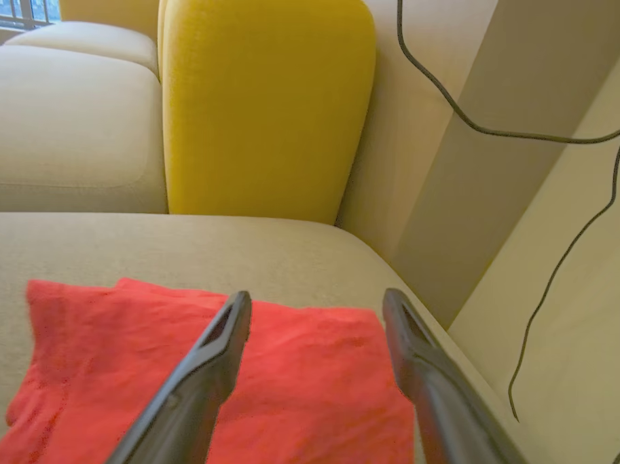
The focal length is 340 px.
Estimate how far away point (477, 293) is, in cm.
59.2
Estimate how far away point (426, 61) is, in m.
0.422
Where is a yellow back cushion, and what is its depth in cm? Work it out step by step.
Position in the image: (267, 102)
Endpoints: (163, 112), (367, 112)
Size in pixels = 367 - 163 = 204 px
Real size ~ 30.3 cm
Distance = focal length * real size / size in pixels = 340 * 30.3 / 204 = 50.5 cm
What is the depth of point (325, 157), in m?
0.541
